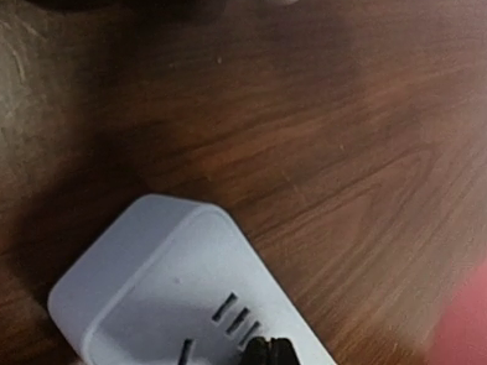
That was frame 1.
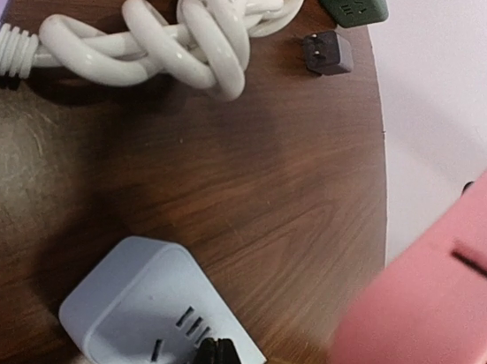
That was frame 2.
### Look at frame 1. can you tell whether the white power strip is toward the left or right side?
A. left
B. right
A. left

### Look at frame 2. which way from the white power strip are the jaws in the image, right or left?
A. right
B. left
A. right

